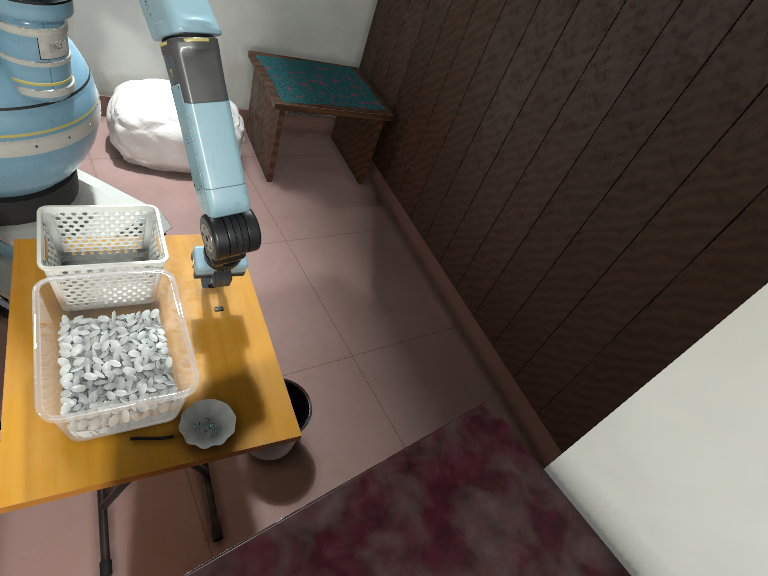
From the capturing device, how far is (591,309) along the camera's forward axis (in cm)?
141.3

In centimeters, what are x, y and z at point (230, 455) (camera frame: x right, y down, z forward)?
(-25.7, 28.0, 81.0)

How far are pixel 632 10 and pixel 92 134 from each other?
4.850ft

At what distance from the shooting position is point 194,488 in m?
1.24

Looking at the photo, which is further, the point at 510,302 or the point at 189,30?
the point at 510,302

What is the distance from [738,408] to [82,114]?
4.925 ft

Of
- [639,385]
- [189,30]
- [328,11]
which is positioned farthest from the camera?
[328,11]

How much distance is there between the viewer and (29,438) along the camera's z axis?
0.72m

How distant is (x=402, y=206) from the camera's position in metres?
2.26

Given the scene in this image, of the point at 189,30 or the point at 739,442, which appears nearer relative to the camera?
the point at 739,442

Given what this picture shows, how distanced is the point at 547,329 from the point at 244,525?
1051 millimetres

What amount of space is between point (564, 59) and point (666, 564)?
1.35m

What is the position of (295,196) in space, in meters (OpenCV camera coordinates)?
(-0.409, -0.422, 2.236)

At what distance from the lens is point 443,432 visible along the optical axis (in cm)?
57.5

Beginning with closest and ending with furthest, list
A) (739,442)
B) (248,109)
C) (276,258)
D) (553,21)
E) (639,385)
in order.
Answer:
1. (739,442)
2. (639,385)
3. (553,21)
4. (276,258)
5. (248,109)

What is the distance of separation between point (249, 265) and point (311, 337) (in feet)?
1.29

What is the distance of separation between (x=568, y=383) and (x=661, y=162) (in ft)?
2.27

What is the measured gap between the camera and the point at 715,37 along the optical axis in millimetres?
1076

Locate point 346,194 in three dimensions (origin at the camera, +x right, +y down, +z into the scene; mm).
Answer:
(-184, -459, 2378)

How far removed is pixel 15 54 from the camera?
1.07m

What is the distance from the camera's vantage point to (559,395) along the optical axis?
60.72 inches

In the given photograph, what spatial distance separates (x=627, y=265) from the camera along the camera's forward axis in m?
1.30

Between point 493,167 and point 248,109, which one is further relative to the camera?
point 248,109
